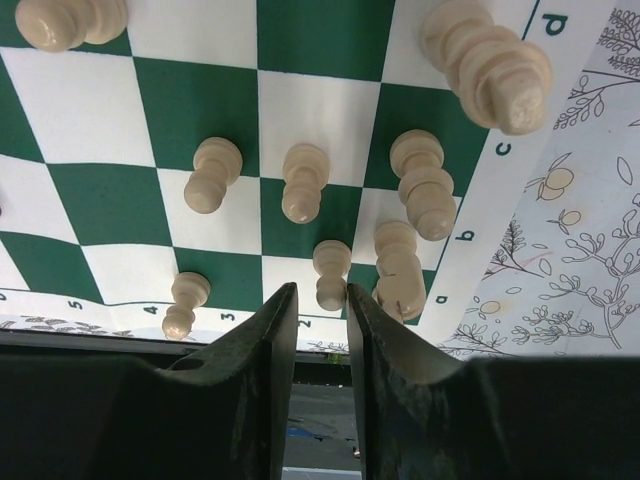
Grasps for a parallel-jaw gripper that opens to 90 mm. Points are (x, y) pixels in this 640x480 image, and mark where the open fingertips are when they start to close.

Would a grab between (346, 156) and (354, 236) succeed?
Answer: No

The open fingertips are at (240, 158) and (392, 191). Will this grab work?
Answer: No

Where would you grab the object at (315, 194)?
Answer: [[304, 229], [313, 105]]

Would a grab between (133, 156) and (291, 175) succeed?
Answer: No

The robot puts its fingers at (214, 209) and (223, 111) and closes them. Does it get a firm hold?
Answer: Yes

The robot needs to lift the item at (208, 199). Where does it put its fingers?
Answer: [[189, 86], [230, 228]]

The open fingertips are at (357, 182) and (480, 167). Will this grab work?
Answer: Yes

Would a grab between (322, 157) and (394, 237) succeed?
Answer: No

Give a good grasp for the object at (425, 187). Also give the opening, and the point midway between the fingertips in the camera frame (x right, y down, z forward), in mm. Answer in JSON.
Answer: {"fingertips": [[351, 165], [486, 157]], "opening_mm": 42, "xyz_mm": [29, -25, 121]}

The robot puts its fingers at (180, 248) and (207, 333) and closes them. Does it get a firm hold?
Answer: Yes

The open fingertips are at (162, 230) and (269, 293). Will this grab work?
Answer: No

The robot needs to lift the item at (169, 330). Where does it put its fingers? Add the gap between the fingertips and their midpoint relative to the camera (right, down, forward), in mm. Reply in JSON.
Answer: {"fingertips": [[148, 280], [230, 306]], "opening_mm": 37, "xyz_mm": [-58, 22, 171]}

